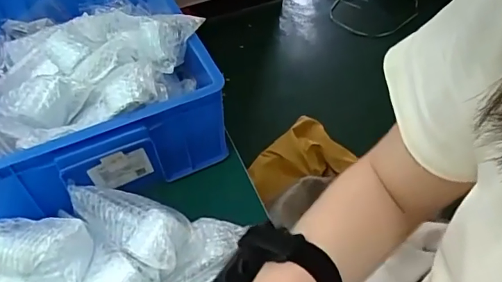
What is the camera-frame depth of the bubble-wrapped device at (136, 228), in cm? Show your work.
Edge pixels: (67, 188), (187, 240)
Actual size across the view ≈ 15.6 cm
Size in pixels = √((187 − 67)² + (240 − 188)²) = 131 px
Focal length ≈ 460 px
Depth = focal length × actual size / size in pixels = 460 × 15.6 / 131 = 54.8 cm
